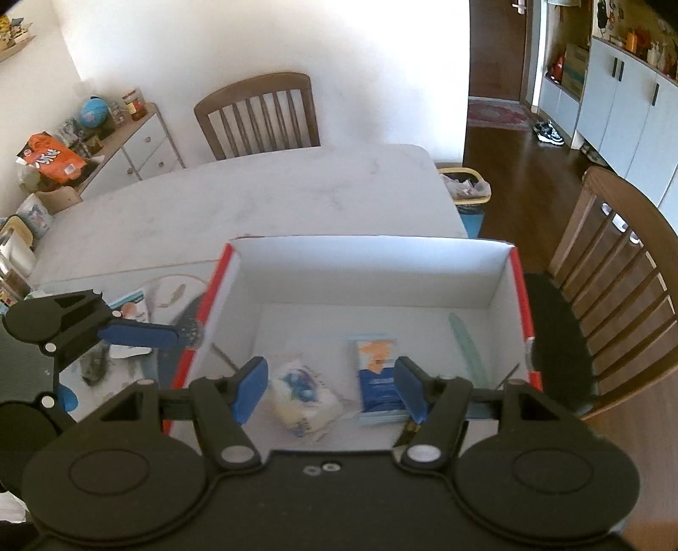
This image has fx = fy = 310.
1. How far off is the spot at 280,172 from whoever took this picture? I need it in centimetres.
Around 56.0 cm.
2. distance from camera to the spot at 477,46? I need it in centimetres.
183.3 cm or so.
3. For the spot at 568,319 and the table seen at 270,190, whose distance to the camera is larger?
The spot at 568,319 is the farther one.
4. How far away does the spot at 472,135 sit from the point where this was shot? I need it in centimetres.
I'd estimate 189.3 cm.
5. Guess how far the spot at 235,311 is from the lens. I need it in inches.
Roughly 12.5 in from the viewpoint.
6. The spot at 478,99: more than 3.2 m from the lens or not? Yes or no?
No.
